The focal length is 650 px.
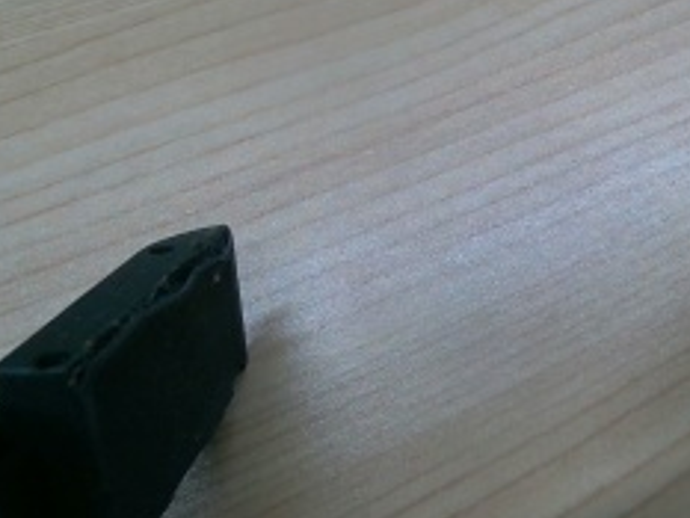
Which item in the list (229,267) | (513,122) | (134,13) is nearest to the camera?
(229,267)

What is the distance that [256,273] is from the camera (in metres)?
0.112

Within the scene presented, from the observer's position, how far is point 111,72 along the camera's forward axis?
136 millimetres

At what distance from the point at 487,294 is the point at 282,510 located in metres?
0.044

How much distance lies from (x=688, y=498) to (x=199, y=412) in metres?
0.068

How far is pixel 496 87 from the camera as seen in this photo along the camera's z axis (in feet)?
0.396

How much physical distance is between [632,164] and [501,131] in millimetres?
25

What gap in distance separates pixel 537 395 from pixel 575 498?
1.5cm

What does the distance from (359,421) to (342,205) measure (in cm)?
3.7

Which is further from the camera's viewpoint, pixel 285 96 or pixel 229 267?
pixel 285 96

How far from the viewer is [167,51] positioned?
13.6 cm

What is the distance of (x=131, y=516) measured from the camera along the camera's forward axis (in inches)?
2.83

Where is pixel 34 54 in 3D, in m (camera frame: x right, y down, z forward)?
(-0.062, -0.042, 0.141)

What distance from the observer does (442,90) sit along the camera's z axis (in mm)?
122

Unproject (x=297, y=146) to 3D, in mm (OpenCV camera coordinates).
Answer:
(-8, -21, 121)

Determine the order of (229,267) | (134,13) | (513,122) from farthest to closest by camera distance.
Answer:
(134,13) → (513,122) → (229,267)

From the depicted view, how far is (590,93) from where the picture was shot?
117mm

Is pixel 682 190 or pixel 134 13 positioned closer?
pixel 682 190

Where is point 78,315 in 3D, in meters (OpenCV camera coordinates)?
(-0.027, 0.006, 0.072)

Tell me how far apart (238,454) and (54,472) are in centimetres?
3.6

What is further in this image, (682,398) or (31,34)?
(31,34)

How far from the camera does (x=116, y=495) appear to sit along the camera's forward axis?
0.069m

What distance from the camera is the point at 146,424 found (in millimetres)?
73
